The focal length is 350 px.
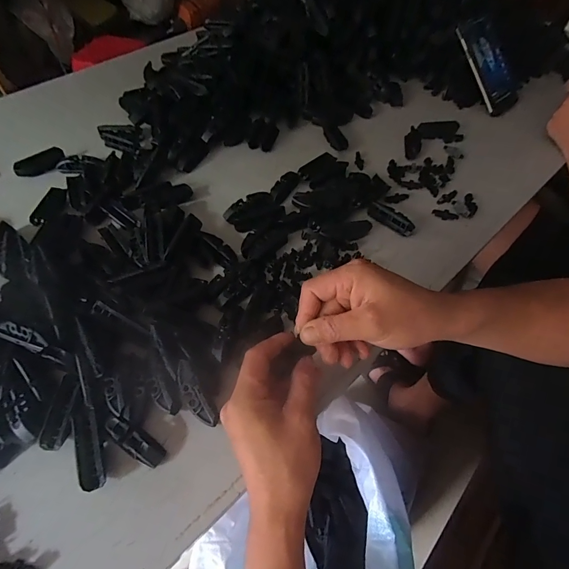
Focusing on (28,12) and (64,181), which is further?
(28,12)

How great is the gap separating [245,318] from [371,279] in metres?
0.162

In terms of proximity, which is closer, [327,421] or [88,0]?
[327,421]

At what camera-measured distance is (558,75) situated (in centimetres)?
72.2

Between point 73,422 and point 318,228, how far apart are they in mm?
350

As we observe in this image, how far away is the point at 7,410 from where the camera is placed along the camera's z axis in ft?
1.081

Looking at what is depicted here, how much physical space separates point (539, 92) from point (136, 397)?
86.2cm

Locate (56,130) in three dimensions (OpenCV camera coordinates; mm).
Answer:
(-376, -252, 604)

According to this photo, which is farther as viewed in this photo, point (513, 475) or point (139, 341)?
point (513, 475)

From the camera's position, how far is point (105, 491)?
30.9 centimetres

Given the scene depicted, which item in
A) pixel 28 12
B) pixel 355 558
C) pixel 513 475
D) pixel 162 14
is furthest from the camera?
pixel 162 14

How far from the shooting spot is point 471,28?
61.0cm

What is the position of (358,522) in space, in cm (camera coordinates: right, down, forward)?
(13.2, 42.5, 60.6)

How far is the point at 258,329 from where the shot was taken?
39.2 centimetres

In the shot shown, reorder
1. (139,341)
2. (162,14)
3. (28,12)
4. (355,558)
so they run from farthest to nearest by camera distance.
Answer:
(162,14) > (28,12) > (355,558) > (139,341)

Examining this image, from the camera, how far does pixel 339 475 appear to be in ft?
2.190

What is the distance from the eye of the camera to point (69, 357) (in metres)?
0.365

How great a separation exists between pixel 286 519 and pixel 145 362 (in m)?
0.206

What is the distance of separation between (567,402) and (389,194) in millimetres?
365

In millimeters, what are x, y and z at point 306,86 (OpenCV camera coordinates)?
(38, -338, 628)

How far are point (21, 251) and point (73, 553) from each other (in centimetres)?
33.9

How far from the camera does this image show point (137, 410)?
336 mm

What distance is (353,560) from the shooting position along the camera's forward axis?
0.581 metres
